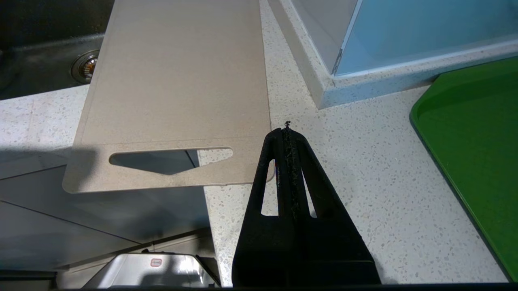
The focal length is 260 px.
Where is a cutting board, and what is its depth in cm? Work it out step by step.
Position in the image: (178, 88)
Edge pixels: (87, 96), (267, 96)
Size in the image = 267 - 87 = 180 px
Real size ~ 25.7 cm
Distance = focal length * real size / size in the image = 260 * 25.7 / 180 = 37.1 cm
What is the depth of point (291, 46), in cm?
40.6
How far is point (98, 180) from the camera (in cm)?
31.3
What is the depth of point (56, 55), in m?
0.683
